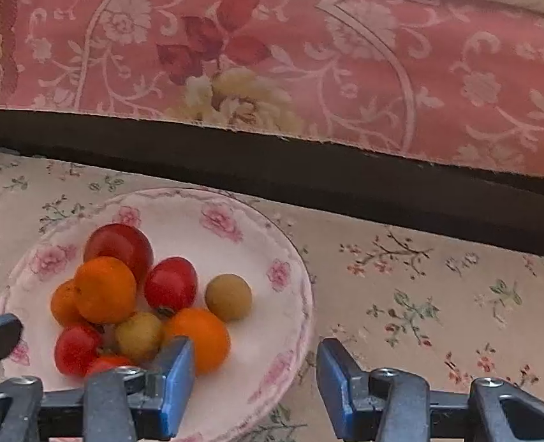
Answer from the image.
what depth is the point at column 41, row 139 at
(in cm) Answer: 38.3 cm.
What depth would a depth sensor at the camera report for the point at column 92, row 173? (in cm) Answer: 37.2 cm.
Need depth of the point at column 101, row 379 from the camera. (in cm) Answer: 9.0 cm.
